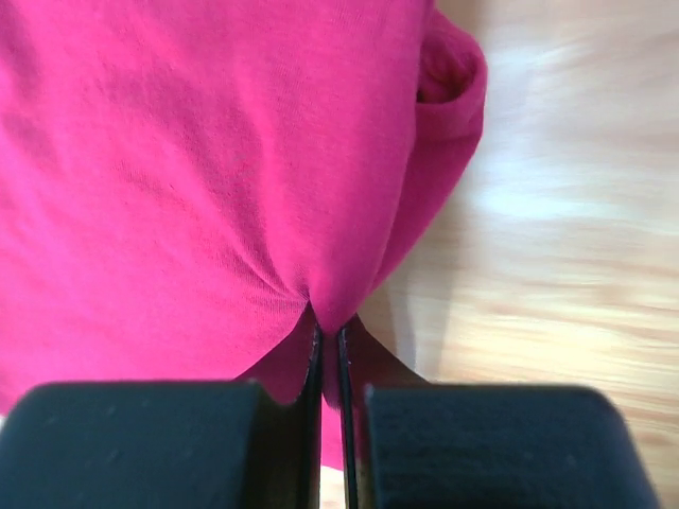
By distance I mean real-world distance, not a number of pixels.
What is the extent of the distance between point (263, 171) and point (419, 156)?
5.2 centimetres

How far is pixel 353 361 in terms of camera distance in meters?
0.089

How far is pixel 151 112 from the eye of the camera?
0.455 feet

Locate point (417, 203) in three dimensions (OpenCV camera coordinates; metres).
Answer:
(0.027, -0.016, 0.133)

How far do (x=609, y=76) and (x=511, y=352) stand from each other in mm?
105

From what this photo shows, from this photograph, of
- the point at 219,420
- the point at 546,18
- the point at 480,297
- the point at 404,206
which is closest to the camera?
the point at 219,420

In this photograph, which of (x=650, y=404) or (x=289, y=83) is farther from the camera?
(x=650, y=404)

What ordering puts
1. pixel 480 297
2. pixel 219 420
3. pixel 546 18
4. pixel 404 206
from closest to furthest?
pixel 219 420
pixel 546 18
pixel 404 206
pixel 480 297

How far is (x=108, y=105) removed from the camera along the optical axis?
142 mm

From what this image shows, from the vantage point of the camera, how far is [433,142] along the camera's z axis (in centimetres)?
12.5

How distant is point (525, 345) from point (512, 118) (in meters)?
0.091

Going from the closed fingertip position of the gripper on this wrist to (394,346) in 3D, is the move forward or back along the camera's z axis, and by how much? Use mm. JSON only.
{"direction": "forward", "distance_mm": 27}

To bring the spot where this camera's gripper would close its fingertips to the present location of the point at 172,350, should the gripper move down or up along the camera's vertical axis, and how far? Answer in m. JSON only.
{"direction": "down", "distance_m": 0.027}

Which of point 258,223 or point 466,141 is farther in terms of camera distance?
point 258,223

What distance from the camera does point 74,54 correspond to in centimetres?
13.6

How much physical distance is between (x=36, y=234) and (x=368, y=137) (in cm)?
15.5

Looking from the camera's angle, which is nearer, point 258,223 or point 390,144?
point 390,144

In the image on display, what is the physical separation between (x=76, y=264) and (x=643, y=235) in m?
0.222

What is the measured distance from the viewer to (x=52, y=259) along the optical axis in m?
0.184

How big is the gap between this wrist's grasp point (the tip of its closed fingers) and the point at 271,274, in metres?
0.027

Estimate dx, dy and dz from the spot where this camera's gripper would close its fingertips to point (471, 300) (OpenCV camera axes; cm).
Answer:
(5.3, -0.2, 0.8)

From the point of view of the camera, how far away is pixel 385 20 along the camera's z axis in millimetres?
109

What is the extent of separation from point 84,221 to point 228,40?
10.0 cm

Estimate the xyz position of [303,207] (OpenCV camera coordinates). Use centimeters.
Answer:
(-1.0, -1.5, 13.6)

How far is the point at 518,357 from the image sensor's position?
16.8cm

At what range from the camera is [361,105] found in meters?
0.120

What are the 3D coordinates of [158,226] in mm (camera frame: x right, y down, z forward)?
(-70, -10, 162)
